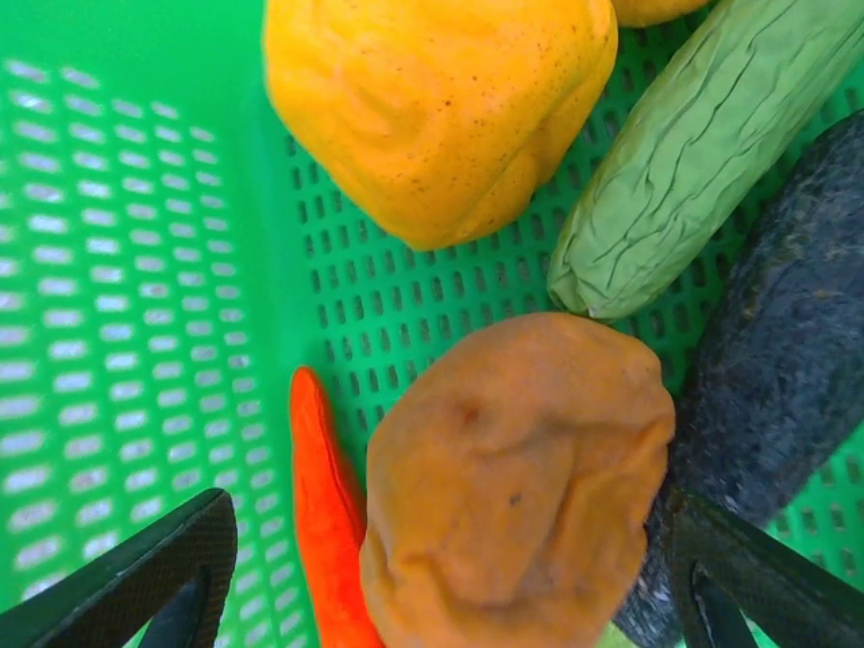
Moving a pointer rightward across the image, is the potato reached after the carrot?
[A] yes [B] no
A
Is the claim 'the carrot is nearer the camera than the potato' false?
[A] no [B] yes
B
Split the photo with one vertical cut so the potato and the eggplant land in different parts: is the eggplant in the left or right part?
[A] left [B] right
B
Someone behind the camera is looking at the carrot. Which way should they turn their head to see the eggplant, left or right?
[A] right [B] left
A
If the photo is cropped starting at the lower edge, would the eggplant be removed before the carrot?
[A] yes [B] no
B
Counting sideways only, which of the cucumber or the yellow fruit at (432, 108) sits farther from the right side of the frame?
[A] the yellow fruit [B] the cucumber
A
